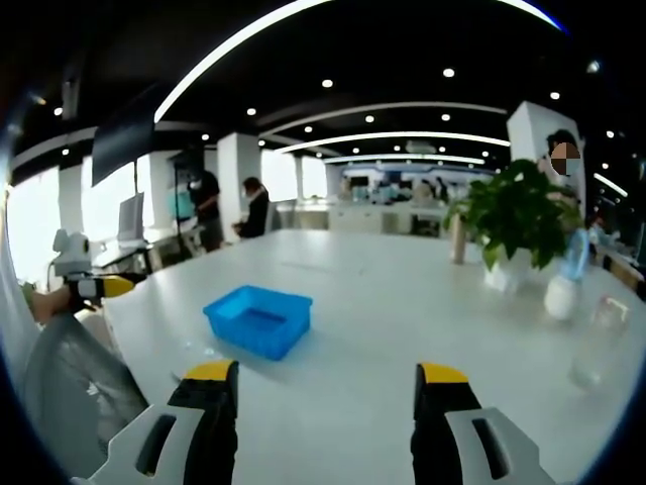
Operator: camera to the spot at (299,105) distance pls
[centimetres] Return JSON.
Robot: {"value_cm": 283.7}
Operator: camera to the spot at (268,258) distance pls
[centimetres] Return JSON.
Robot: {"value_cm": 80.9}
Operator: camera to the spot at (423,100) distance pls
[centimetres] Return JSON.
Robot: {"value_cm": 243.9}
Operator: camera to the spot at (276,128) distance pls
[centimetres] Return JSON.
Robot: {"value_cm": 363.8}
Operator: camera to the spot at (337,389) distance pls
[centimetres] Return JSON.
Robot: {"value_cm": 23.7}
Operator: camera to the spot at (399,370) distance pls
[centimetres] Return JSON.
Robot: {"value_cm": 25.9}
